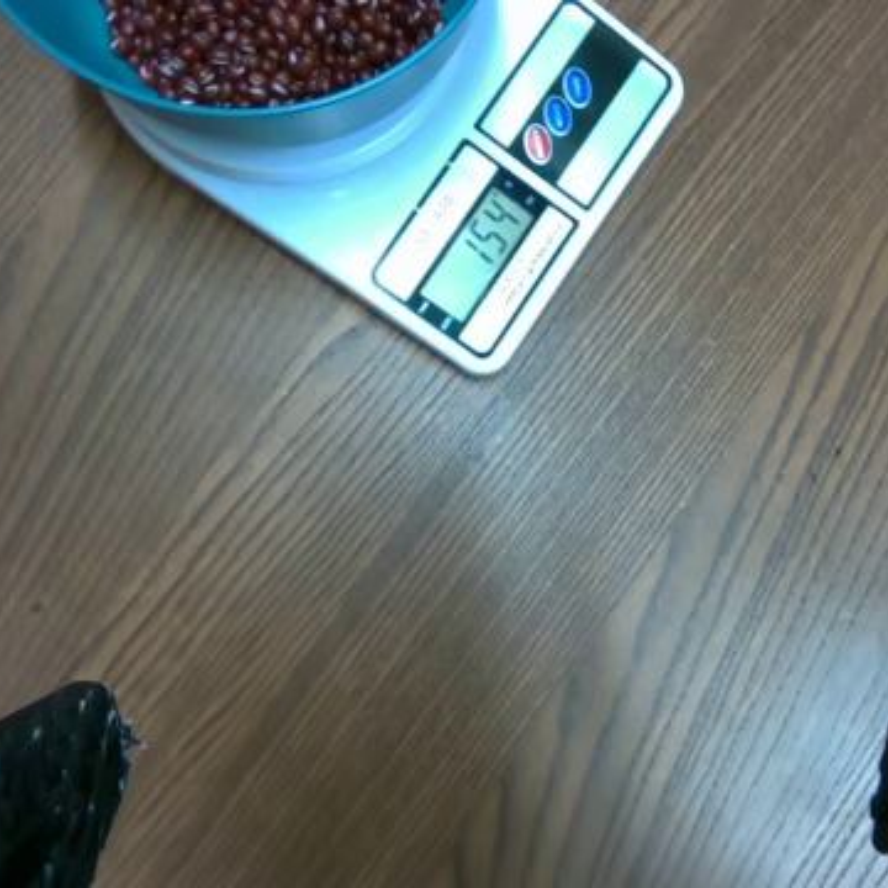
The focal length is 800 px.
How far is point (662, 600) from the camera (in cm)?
32.9
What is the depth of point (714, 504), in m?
0.333
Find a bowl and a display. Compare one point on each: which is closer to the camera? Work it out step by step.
Bowl: pixel (279, 127), depth ≈ 24.3 cm
Display: pixel (477, 255), depth ≈ 31.2 cm
Depths: 24.3 < 31.2
Answer: bowl
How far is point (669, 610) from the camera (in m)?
0.329
